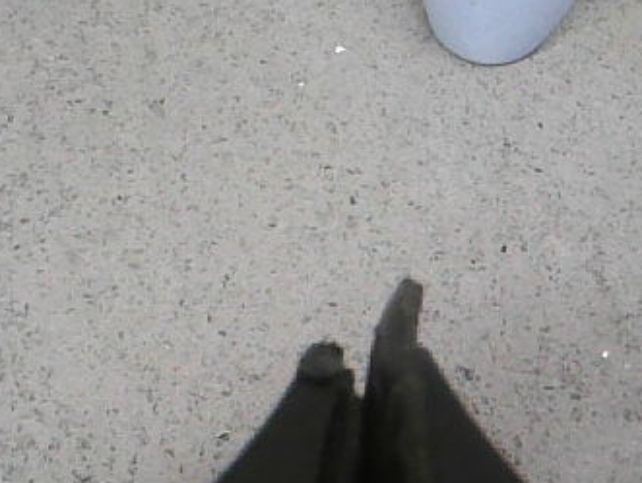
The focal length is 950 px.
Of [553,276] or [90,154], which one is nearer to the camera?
[553,276]

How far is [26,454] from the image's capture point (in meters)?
0.336

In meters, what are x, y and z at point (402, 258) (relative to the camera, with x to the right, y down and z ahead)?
(0.031, 0.007, 0.365)

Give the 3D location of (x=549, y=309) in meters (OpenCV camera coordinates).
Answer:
(0.086, 0.026, 0.356)

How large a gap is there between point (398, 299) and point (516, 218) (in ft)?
0.780

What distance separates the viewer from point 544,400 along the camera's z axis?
342 mm

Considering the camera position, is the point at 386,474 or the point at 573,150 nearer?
the point at 386,474

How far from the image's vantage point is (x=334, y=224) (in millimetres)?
372

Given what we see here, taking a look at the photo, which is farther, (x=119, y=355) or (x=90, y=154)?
(x=90, y=154)

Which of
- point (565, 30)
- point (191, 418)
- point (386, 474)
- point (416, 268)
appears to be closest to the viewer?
point (386, 474)

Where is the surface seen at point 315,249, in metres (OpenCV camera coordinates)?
(-0.002, 0.003, 0.368)

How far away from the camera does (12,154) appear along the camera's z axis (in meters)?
0.386

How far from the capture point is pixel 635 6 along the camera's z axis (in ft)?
1.363

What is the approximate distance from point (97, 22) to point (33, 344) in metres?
0.145

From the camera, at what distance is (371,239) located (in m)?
0.369

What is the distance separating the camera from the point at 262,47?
0.408m

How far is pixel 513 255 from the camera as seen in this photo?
1.199 feet

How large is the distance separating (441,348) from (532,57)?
0.456 feet

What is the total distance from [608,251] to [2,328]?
0.750 ft

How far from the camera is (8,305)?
359mm

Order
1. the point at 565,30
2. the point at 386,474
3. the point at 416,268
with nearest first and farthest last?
the point at 386,474, the point at 416,268, the point at 565,30

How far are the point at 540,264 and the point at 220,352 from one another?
0.412 feet

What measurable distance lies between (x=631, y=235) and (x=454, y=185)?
0.072 meters
